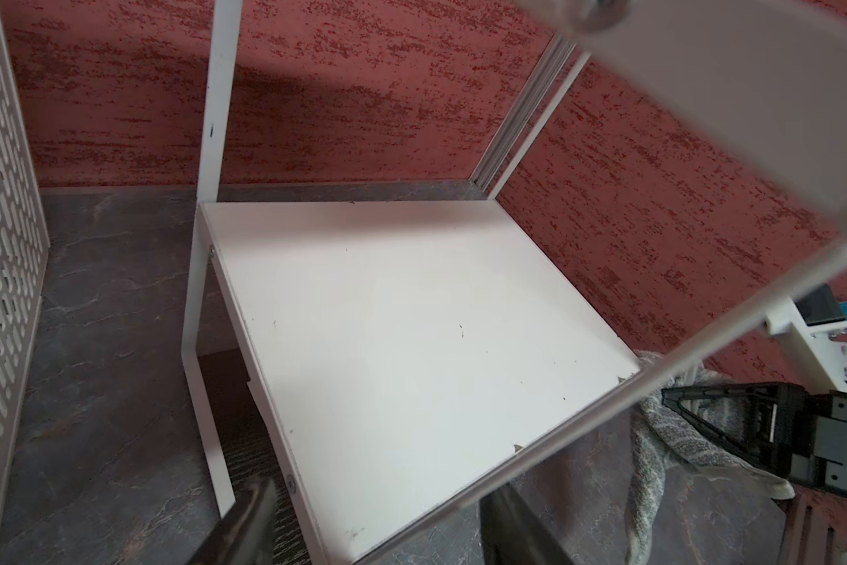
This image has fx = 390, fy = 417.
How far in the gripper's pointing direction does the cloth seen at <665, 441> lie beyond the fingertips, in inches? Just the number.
6.7

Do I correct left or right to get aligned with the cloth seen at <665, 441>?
right

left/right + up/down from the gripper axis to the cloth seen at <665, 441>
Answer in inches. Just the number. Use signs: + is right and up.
9.6, -6.8

